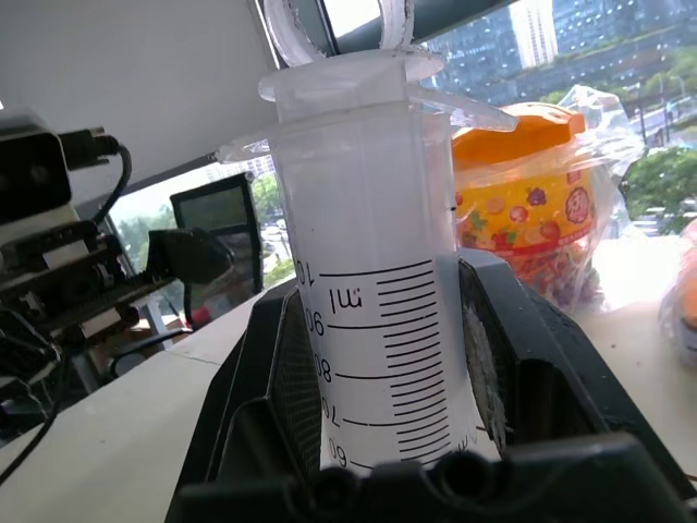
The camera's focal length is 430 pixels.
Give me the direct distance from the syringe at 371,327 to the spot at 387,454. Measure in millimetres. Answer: 28 mm
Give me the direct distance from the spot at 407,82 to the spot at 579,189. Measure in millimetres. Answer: 397 mm
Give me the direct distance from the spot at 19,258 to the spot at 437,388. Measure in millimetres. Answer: 192 mm
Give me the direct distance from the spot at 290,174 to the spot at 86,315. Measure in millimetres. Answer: 169 mm
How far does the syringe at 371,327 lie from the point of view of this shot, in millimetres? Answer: 81 mm
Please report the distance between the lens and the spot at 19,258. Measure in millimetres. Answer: 188 mm
